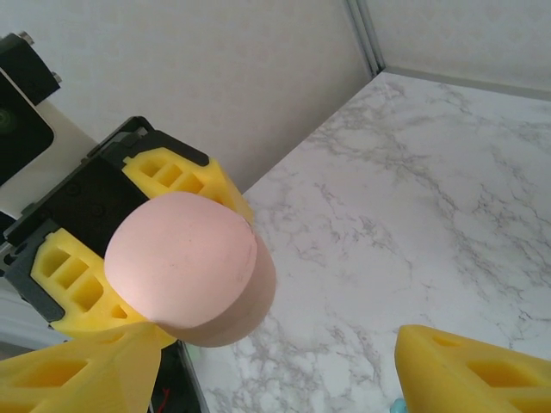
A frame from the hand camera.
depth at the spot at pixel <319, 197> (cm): 64.6
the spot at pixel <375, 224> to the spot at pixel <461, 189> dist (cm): 13.7
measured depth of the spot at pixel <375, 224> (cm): 54.5
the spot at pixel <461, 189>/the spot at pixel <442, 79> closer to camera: spot at pixel <461, 189>
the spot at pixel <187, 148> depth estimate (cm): 14.6
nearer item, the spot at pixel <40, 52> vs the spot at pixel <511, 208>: spot at pixel <511, 208>
